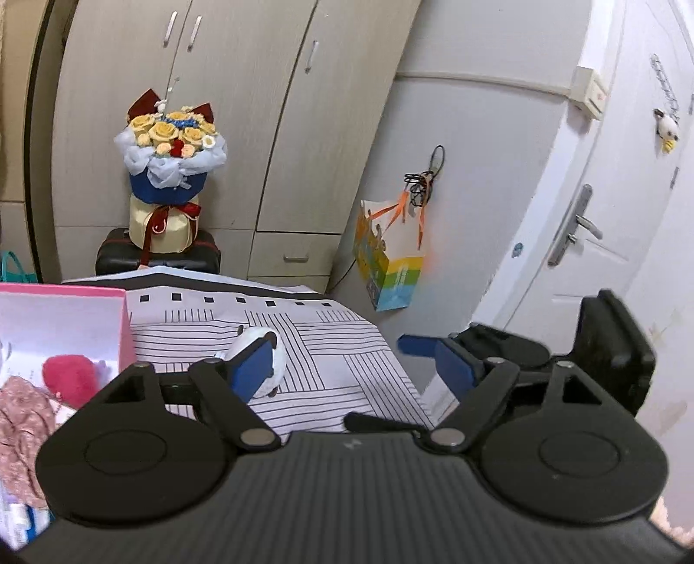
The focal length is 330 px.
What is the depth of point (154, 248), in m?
0.70
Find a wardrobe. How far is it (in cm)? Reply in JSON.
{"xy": [295, 79], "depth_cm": 83.0}
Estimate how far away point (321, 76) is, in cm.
85.8
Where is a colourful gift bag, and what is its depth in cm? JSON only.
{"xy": [389, 253], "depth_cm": 76.4}
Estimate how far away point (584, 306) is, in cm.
17.3
